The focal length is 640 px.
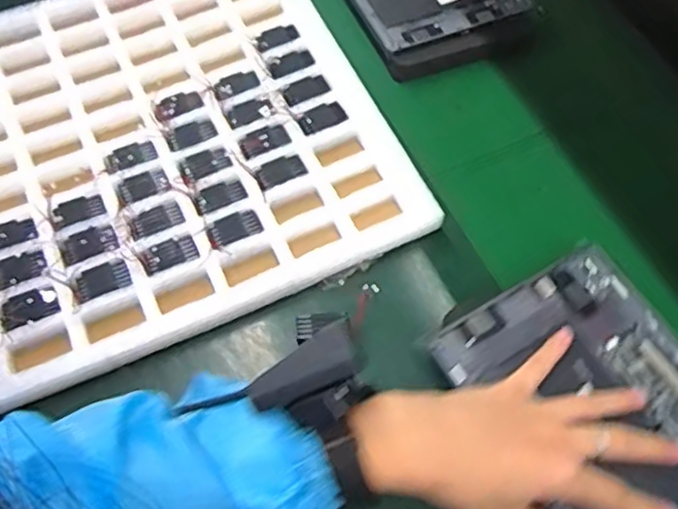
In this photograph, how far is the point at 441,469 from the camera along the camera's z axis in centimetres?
37.1

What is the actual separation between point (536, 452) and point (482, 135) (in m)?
0.310

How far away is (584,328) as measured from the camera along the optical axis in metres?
0.472

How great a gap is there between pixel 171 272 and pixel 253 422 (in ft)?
0.564

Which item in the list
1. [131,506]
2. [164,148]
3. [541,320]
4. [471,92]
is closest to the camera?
[131,506]

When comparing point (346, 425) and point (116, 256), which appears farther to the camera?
point (116, 256)

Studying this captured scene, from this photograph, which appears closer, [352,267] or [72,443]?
[72,443]

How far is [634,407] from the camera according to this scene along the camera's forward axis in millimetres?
439

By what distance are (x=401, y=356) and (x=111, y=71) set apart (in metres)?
0.365

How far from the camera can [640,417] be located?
1.455ft

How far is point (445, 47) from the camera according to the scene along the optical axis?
1.973 ft

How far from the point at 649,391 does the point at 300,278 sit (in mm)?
263

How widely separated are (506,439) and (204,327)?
0.758 feet

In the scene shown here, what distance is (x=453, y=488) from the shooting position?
37.5cm

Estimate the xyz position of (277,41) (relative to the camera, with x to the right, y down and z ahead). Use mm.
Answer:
(-56, -196, 589)

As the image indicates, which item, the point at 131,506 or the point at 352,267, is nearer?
the point at 131,506

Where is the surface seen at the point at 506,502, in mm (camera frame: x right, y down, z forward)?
(100, 148, 384)

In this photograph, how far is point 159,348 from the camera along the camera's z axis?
0.479 m

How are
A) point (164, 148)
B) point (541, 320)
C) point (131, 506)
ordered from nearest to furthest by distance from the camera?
point (131, 506) < point (541, 320) < point (164, 148)

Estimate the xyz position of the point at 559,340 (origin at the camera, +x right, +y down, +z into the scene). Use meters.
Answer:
(0.158, 0.062, 0.459)

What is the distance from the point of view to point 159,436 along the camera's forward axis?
1.180 feet

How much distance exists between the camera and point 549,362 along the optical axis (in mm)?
447

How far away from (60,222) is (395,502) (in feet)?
1.084
